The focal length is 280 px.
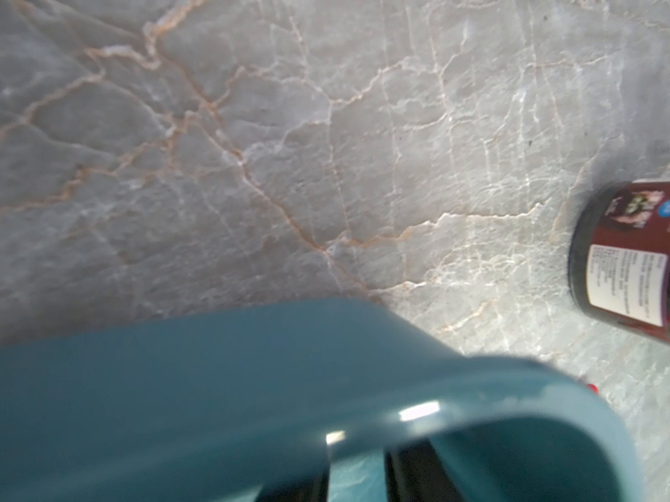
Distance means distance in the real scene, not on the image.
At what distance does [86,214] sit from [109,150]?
0.016 m

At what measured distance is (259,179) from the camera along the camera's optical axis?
0.277ft

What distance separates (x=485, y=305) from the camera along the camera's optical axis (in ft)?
0.392

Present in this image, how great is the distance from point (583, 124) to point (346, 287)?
5.06 inches

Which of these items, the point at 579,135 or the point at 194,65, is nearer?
the point at 194,65

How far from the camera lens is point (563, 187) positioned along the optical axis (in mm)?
122

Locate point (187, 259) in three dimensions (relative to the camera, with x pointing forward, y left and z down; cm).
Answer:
(8.2, 4.1, 0.2)

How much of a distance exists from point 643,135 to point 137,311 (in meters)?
0.230

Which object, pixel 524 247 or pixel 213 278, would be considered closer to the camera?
pixel 213 278

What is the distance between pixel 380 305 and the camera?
102mm

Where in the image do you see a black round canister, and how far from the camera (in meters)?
(660,269), 0.099 meters

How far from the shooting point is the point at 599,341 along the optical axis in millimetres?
150

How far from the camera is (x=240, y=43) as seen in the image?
77 millimetres

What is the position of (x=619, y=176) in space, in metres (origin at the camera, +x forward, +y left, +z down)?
(0.133, -0.144, -0.035)

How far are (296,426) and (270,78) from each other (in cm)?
8.2

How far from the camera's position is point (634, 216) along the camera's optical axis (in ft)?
0.360

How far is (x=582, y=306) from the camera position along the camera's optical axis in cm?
13.4

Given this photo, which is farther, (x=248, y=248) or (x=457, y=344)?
(x=457, y=344)
